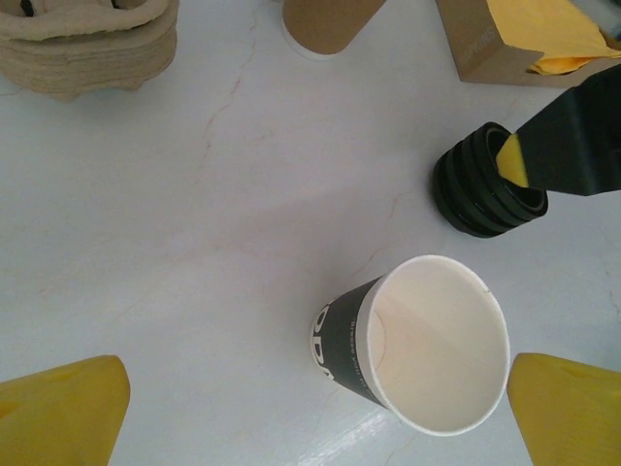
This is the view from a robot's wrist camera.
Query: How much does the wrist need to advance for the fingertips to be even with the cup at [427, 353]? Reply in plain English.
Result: That'd be 4.8 in.
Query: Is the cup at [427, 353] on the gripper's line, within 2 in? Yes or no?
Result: no
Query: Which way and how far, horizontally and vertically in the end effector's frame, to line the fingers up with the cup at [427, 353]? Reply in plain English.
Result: Move 2.9 in right and 4.3 in down.
